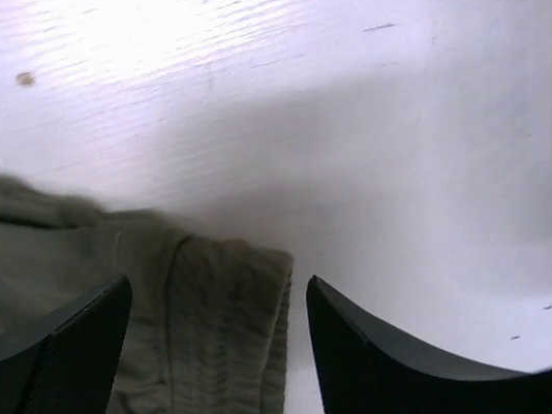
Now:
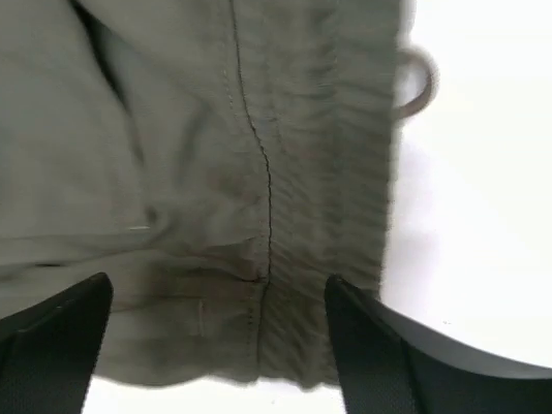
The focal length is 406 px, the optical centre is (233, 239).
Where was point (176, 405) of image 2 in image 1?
out of view
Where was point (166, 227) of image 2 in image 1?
out of view
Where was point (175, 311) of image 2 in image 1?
out of view
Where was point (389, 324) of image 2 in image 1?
on the gripper
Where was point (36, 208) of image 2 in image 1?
out of view
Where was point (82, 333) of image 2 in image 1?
on the gripper
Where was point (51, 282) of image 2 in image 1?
out of view
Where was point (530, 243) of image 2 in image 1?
out of view
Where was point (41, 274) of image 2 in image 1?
out of view
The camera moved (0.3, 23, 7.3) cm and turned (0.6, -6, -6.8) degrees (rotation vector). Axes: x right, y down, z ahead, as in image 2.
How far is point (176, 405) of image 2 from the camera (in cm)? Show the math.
Same point in image 1: out of view, so can't triangulate
Estimated depth ≈ 26.2 cm
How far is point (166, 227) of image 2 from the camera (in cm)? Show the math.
Same point in image 1: out of view, so can't triangulate
Estimated depth ≈ 18.1 cm
